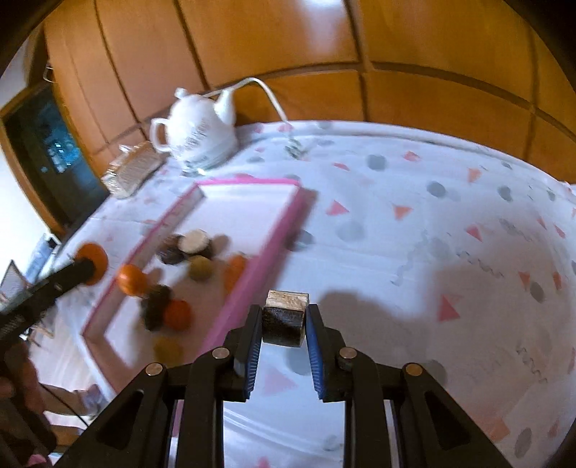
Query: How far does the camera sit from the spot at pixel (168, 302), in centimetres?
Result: Around 18.7 cm.
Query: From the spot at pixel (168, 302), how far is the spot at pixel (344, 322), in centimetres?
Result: Around 16.1 cm.
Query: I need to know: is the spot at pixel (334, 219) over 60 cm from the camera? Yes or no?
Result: No.
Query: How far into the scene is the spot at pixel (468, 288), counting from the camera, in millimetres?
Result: Around 159 mm.
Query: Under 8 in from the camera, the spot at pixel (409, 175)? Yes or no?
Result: No.
